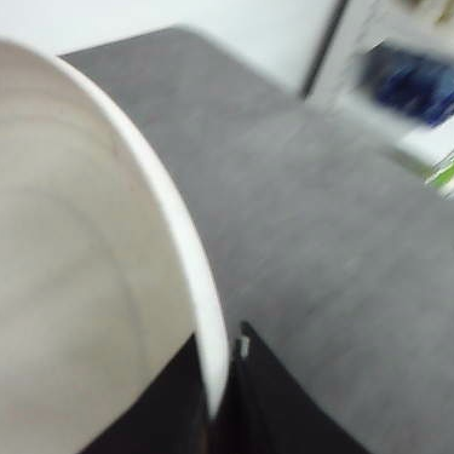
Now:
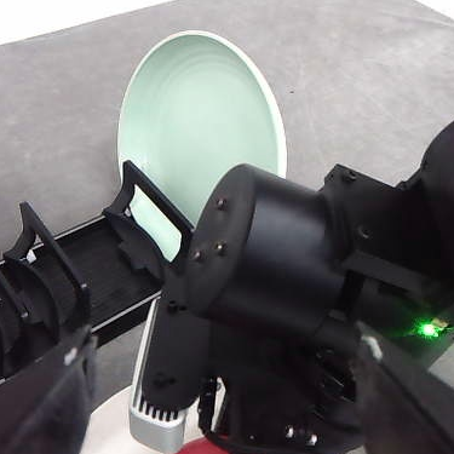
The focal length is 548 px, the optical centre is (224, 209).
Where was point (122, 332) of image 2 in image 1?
out of view
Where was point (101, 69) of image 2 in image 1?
out of view
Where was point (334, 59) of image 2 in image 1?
[198, 144]
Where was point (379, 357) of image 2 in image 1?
on the gripper
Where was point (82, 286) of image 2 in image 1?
out of view
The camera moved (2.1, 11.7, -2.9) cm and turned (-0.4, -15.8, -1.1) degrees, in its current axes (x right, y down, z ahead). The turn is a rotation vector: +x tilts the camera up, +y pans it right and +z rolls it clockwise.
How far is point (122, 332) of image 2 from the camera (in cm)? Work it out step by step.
In image 1: out of view, so can't triangulate
Estimated depth ≈ 45.2 cm
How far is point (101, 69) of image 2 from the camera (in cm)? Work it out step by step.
In image 1: out of view, so can't triangulate
Estimated depth ≈ 71.8 cm
